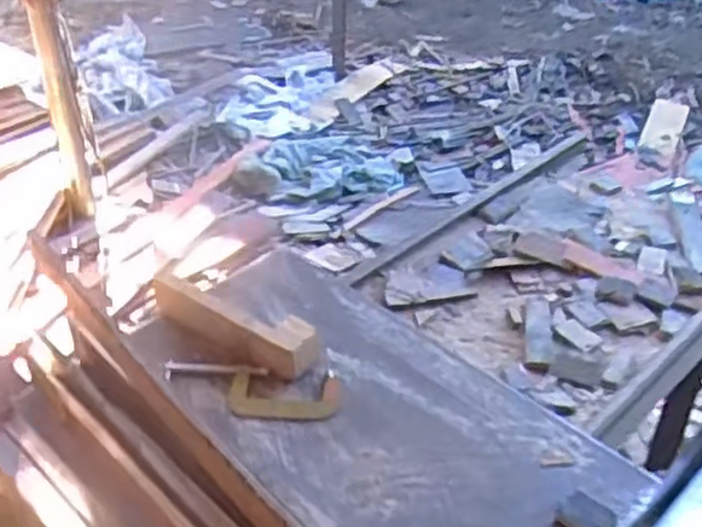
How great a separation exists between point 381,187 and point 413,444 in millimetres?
1904

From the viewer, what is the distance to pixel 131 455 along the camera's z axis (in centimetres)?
89.6

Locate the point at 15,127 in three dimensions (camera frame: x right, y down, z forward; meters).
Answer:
(-1.092, -0.442, 2.708)

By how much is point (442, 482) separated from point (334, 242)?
160.0 centimetres

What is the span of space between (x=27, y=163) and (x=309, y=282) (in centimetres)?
165.5

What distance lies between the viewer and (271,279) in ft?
4.359

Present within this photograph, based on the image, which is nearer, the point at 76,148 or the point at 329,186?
the point at 76,148

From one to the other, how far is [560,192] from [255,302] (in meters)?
0.680

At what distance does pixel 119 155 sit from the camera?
276.6 cm

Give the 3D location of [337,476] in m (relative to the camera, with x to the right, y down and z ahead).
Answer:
(-0.016, 0.261, 1.013)

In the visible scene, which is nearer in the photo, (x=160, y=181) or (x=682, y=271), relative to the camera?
(x=682, y=271)

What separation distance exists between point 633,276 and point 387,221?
134.0 cm

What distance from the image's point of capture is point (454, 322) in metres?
1.357

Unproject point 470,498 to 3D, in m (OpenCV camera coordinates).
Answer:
(0.143, 0.281, 0.986)

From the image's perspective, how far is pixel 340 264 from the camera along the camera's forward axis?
244.9 centimetres

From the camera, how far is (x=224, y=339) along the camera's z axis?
1.153m

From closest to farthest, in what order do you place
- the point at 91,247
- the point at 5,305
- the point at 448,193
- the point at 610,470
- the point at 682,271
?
the point at 610,470, the point at 682,271, the point at 5,305, the point at 91,247, the point at 448,193

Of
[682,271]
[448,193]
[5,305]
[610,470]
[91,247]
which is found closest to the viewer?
[610,470]

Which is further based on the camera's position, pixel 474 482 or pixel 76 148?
pixel 76 148

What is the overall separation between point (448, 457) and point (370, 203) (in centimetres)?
184.4

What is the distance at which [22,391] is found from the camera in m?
1.116

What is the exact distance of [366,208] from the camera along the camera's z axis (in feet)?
9.094

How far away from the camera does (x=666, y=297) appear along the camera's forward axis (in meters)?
1.355
